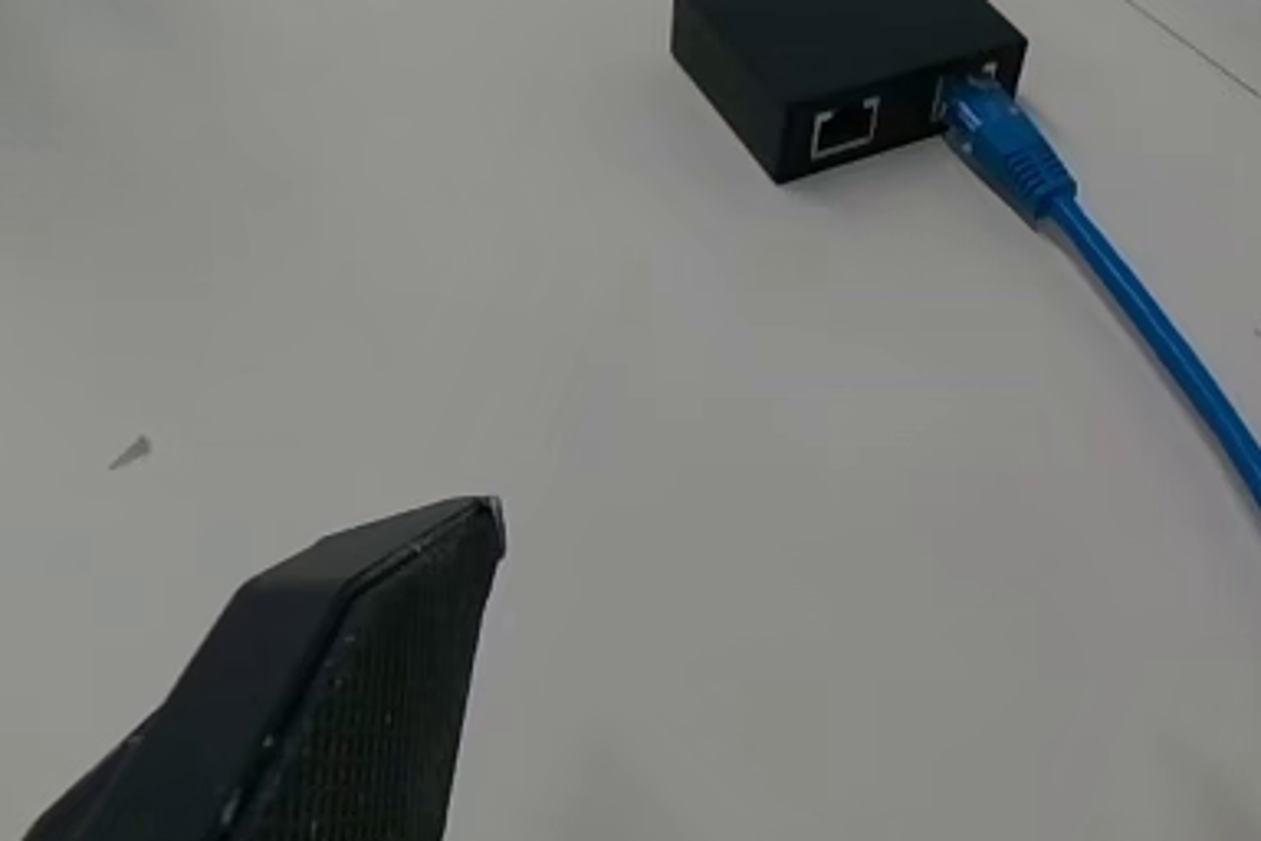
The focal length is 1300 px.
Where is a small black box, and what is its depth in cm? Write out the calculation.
Location: (822, 47)
Edge pixels: (705, 88), (987, 0)
Apparent size = sqrt((987 - 705)**2 + (88 - 0)**2) = 295 px
Actual size ~ 5.9 cm
Depth = focal length * actual size / apparent size = 1300 * 5.9 / 295 = 26.0 cm
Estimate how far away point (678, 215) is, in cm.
23.6
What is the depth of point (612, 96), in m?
0.25
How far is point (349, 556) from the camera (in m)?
0.08
